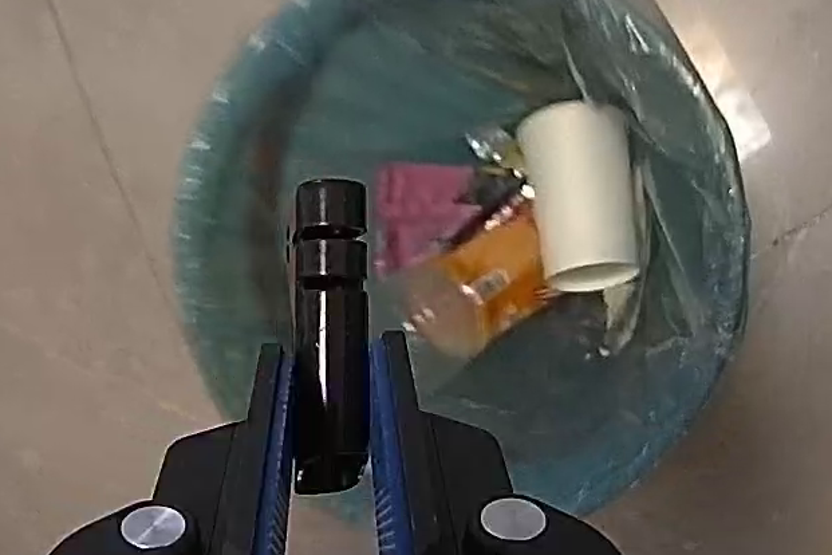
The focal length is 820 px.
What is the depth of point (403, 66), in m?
0.378
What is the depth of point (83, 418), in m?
0.736
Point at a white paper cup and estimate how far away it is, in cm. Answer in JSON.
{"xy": [576, 154], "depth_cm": 39.6}
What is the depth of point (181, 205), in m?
0.352
